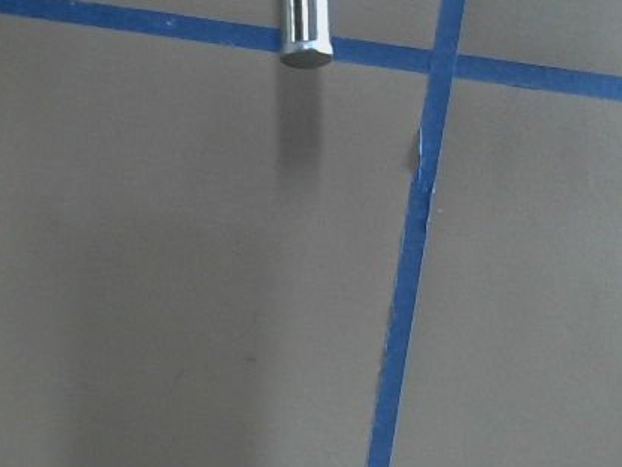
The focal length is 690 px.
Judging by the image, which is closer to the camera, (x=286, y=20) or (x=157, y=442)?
(x=286, y=20)

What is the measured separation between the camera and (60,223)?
0.993 feet

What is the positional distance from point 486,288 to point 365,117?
0.09 metres

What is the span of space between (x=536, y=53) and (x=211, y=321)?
0.18 meters

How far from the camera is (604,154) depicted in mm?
294

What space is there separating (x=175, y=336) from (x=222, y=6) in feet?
0.47

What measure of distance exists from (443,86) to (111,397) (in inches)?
7.79

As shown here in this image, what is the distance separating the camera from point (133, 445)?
304mm

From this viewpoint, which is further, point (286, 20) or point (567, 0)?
point (567, 0)

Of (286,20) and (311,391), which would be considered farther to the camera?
(311,391)

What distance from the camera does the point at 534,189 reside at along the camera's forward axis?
296mm

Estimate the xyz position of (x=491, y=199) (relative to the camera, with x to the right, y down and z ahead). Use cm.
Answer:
(7.7, -1.4, 29.6)

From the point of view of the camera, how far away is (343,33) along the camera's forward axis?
29.6cm

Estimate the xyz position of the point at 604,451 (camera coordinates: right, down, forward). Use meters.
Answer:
(0.127, 0.094, 0.297)

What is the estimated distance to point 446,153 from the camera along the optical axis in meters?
0.30

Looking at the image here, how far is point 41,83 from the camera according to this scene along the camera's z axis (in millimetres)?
301

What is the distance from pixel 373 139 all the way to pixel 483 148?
1.85 inches

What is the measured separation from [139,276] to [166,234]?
22 mm

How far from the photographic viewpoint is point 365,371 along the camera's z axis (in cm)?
30.0

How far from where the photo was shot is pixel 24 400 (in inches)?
12.01

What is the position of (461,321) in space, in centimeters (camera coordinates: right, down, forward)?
(6.5, 3.8, 29.8)
